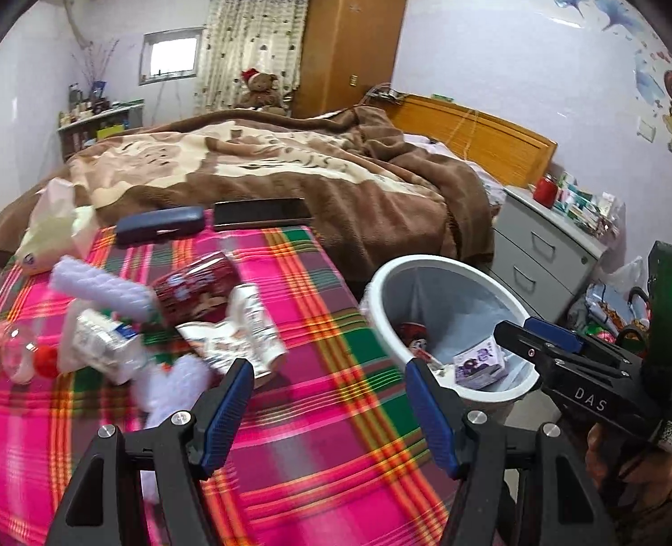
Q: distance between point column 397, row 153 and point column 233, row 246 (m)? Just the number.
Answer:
0.902
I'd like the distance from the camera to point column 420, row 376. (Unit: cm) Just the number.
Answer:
9.8
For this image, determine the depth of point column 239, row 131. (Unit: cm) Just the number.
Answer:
121.6
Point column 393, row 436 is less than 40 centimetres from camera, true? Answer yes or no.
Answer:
yes
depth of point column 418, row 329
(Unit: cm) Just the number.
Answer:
40.4
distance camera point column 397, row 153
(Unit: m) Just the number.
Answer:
1.028
